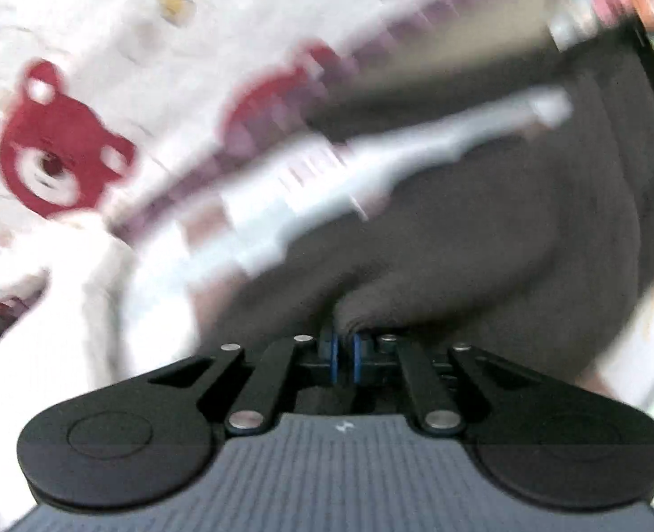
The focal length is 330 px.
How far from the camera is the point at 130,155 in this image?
41.7 centimetres

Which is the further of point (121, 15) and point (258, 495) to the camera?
point (121, 15)

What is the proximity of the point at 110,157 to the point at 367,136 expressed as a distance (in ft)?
1.243

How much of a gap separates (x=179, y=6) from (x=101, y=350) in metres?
0.415

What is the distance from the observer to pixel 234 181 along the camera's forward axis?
0.439m

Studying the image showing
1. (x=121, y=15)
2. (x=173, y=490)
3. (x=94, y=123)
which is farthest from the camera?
(x=94, y=123)

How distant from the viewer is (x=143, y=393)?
0.069 metres

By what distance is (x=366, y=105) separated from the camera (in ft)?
1.306

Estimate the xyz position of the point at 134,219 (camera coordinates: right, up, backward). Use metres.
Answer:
(-0.306, 0.069, -0.464)

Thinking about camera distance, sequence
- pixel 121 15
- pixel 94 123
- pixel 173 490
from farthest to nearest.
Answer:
pixel 94 123 → pixel 121 15 → pixel 173 490

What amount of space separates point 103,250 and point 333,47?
415mm

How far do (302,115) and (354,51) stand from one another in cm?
12.3

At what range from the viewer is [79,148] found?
1.232 ft

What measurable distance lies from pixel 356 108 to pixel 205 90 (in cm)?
21.0

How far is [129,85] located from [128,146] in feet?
0.307

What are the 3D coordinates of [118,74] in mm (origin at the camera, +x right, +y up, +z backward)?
(-286, 251, -329)

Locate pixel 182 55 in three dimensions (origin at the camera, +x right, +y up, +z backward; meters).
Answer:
(-0.195, 0.272, -0.346)

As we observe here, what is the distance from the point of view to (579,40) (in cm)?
32.0

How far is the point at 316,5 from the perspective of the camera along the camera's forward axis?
344mm

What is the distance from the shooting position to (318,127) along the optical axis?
1.455ft

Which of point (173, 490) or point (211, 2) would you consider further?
point (211, 2)

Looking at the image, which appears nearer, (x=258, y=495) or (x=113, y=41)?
(x=258, y=495)

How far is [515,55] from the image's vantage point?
35.7 centimetres
